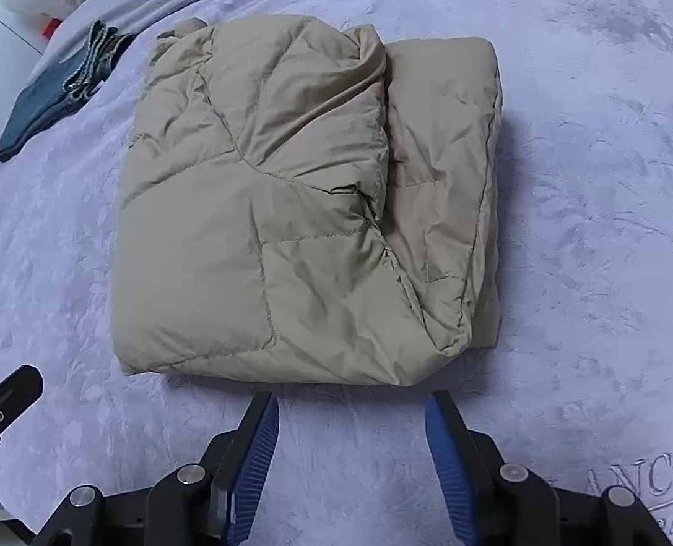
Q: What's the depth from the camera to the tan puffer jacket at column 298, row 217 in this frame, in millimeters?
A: ~193mm
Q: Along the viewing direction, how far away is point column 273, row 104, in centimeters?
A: ~21.8cm
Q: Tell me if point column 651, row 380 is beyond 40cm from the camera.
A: no
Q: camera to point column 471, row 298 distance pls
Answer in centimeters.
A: ~17.0cm
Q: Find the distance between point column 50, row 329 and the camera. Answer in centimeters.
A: ~38.4cm
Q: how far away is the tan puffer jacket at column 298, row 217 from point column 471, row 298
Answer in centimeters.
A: ~9.5cm
